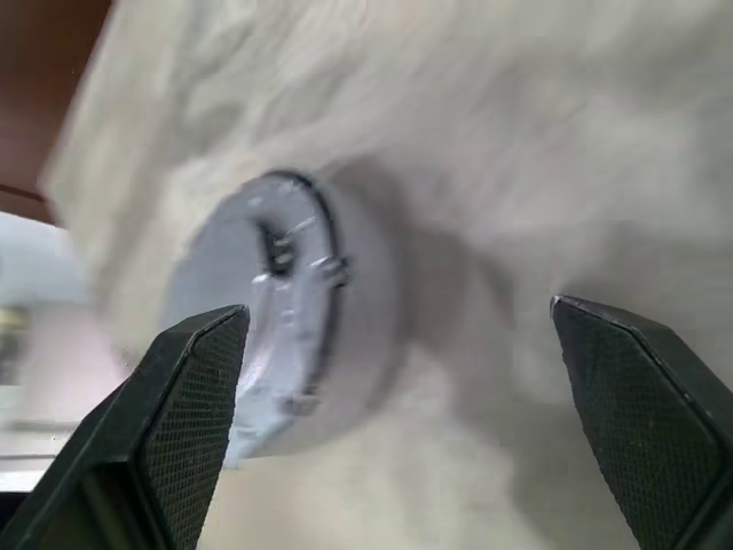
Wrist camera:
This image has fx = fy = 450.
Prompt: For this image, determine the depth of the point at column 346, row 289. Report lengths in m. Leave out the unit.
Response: 0.118

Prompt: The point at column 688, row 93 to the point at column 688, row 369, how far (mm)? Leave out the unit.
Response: 60

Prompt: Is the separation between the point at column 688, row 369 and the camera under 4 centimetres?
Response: No

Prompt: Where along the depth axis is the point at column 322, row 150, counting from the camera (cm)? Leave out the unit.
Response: 17.7

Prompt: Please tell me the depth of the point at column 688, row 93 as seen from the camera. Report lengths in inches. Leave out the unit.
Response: 3.6

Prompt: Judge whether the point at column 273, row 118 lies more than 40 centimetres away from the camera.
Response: No

